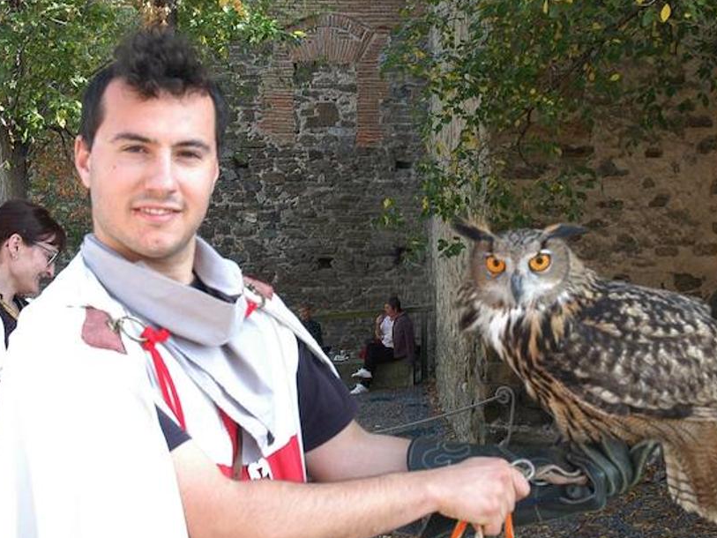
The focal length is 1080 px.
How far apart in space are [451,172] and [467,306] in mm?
4550

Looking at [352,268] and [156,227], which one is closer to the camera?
[156,227]

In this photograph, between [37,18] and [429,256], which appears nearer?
[37,18]

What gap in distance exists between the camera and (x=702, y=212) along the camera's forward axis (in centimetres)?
708

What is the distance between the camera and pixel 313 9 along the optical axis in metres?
15.1

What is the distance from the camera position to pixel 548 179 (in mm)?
6687

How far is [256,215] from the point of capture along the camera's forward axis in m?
15.8

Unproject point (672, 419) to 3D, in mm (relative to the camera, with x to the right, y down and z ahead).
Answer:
(577, 276, 1947)

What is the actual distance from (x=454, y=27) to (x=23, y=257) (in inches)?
203

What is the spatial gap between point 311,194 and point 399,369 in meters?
3.27

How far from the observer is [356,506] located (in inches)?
58.6

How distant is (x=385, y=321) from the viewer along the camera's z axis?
14067 mm

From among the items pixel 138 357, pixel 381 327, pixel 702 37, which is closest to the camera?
pixel 138 357

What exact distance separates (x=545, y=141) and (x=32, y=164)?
7.15 meters

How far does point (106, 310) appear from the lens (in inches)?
59.3

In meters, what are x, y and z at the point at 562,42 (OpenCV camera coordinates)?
(1.05, -1.17, 5.54)

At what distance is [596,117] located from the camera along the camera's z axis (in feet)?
22.7

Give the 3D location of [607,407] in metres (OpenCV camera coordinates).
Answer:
(0.45, 0.25, 1.90)

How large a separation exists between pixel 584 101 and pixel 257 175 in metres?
9.46

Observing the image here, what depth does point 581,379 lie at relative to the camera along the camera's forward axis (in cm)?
191

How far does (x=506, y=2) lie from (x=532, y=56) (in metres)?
0.36

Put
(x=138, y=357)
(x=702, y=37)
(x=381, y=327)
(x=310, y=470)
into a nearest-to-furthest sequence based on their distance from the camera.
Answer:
(x=138, y=357) → (x=310, y=470) → (x=702, y=37) → (x=381, y=327)

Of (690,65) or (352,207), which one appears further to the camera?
(352,207)
